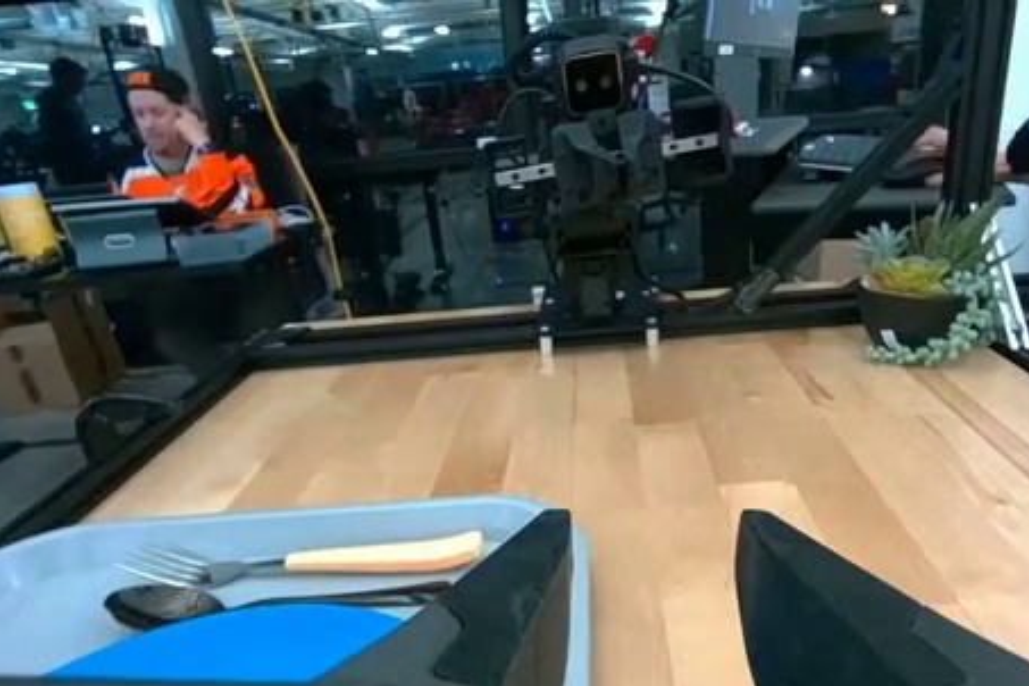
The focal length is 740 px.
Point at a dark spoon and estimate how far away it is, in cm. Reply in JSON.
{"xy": [148, 605], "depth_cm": 37.8}
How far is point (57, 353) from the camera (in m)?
3.332
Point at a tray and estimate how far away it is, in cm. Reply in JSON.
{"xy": [5, 621], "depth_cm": 39.7}
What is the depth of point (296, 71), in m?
3.207
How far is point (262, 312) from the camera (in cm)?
214.3
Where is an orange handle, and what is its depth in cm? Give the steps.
Location: (430, 555)
Edges: (290, 571), (479, 548)
Span in pixels = √((479 − 290)² + (571 − 548)²) = 190 px
Actual span ≈ 11.0 cm
Distance from the camera = focal length × actual span / span in pixels = 740 × 11.0 / 190 = 42.8 cm
